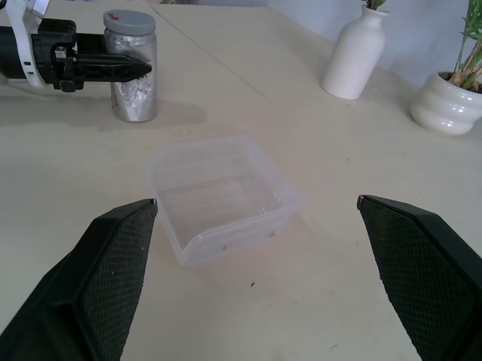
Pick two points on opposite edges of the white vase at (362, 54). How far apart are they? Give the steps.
True size ≈ 7.2 cm
Endpoints: (337, 44), (377, 60)
Size in the image = √((377 - 337)² + (60 - 44)²) = 43 px
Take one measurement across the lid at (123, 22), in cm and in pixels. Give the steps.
True size ≈ 5.0 cm
Endpoints: (104, 22), (155, 22)
Size in the image = 155 - 104 = 51 px
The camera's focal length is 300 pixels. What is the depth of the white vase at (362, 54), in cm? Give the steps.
Depth = focal length × true size / size in the image = 300 × 7.2 / 43 = 50.2 cm
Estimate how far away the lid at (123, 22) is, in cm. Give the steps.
Depth = focal length × true size / size in the image = 300 × 5.0 / 51 = 29.4 cm
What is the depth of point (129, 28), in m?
0.297
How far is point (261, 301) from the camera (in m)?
0.221
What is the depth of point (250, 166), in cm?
32.1
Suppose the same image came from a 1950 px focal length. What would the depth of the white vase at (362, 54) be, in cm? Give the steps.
Depth = focal length × true size / size in the image = 1950 × 7.2 / 43 = 326.5 cm
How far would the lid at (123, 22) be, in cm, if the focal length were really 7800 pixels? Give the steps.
Depth = focal length × true size / size in the image = 7800 × 5.0 / 51 = 764.7 cm
